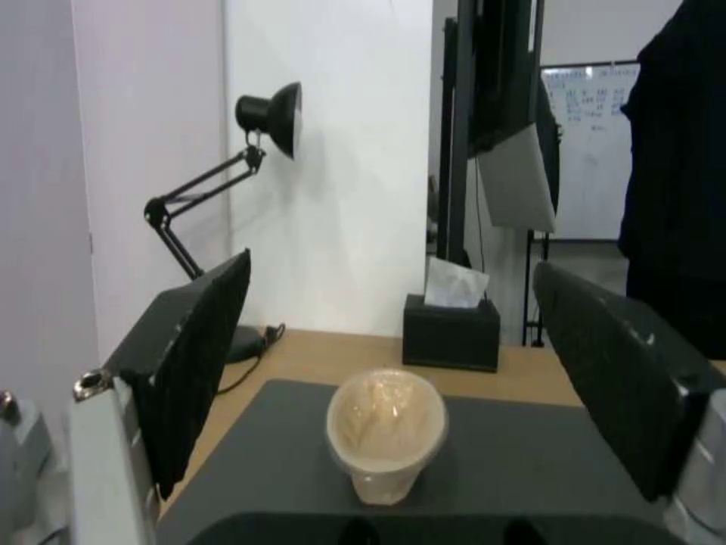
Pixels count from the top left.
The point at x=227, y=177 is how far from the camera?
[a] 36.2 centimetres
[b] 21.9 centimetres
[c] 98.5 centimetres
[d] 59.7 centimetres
c
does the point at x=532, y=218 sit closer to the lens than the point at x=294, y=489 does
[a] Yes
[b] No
b
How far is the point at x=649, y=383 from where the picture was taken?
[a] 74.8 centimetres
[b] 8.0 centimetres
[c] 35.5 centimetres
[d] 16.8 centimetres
b
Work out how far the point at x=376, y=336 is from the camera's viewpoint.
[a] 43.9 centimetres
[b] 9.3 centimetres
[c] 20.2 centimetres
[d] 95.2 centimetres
d
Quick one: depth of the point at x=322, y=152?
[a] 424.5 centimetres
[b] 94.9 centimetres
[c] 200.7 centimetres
b
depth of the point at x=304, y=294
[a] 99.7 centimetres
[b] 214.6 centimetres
a
